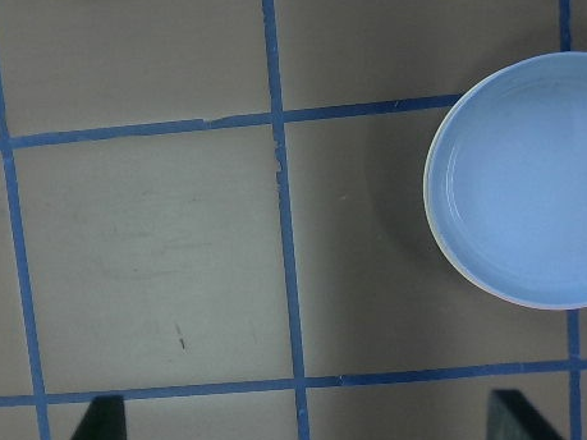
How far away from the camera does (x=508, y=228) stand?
51.4 centimetres

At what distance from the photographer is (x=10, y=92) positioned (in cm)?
50.1

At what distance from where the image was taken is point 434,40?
0.49m

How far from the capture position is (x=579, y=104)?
49.2cm

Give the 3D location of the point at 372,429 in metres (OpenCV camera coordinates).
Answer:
(0.071, 0.189, 0.552)

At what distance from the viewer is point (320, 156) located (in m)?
0.51

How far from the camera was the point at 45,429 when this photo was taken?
1.813ft

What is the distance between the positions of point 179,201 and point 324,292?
15.1 cm

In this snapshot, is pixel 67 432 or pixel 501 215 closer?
pixel 501 215

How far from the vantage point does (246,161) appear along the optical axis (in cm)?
51.1

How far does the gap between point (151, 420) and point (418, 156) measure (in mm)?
340

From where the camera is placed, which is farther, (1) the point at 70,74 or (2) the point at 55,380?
(2) the point at 55,380

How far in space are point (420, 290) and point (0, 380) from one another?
394 mm

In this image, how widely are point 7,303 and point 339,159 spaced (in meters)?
0.33

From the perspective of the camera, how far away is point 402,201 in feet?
1.70

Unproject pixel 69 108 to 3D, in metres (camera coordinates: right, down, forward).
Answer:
(-0.195, -0.098, 0.503)

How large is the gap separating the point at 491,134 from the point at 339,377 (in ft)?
0.82

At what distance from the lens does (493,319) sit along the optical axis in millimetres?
535

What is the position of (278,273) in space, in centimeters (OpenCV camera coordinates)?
(-1.4, 4.7, 52.8)

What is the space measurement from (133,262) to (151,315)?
0.166ft

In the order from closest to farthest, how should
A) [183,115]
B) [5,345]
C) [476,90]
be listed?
[476,90] < [183,115] < [5,345]

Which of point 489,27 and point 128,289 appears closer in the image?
point 489,27

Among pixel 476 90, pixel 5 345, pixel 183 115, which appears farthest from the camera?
pixel 5 345
